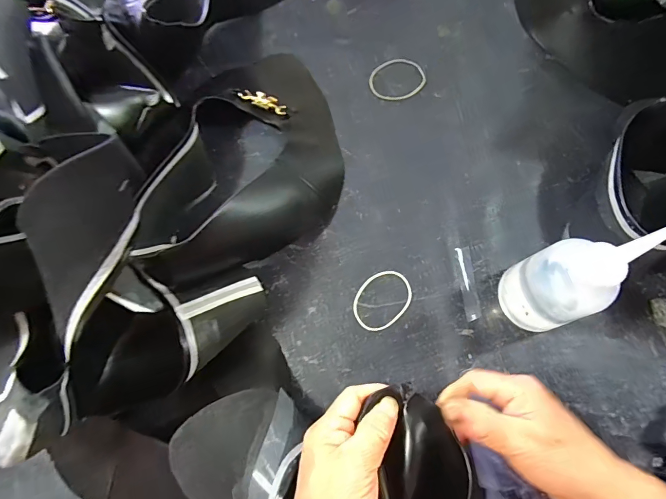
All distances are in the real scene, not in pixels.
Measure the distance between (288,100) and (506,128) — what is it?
0.777 ft

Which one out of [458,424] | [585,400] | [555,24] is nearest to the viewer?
[458,424]

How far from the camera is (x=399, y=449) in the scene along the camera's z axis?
0.259 metres

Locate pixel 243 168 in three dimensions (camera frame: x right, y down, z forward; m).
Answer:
(-0.090, -0.084, 0.403)

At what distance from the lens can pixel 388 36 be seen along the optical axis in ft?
1.445

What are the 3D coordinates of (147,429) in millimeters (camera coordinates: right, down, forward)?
(-159, 158, 349)

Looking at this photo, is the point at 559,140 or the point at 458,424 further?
the point at 559,140

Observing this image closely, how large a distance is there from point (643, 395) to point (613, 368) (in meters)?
0.032

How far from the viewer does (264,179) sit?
13.35 inches

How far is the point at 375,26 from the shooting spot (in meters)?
0.445

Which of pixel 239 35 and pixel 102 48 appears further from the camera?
pixel 239 35

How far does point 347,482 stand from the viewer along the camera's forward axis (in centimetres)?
21.5

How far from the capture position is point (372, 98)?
417 millimetres

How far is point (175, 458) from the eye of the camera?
287mm

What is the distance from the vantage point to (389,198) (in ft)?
1.246

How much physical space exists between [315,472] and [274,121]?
1.056 ft

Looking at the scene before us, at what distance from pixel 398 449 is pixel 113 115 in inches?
13.64

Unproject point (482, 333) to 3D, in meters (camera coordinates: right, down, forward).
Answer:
(0.138, 0.078, 0.331)

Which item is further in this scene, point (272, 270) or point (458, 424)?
point (272, 270)

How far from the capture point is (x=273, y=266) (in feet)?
1.208

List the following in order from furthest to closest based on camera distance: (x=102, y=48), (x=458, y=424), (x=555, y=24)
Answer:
1. (x=555, y=24)
2. (x=102, y=48)
3. (x=458, y=424)

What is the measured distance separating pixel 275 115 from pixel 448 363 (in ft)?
0.984

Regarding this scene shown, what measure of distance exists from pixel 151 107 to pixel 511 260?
353 mm
